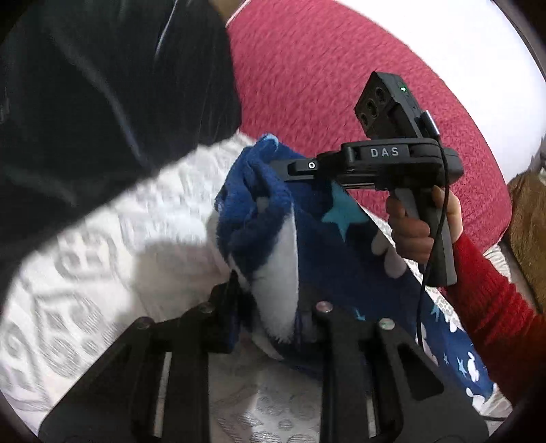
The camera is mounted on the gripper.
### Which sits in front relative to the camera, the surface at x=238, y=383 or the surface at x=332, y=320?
surface at x=332, y=320

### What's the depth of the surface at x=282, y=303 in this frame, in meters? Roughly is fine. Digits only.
0.09

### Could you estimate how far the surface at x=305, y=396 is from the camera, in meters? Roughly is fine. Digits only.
0.12

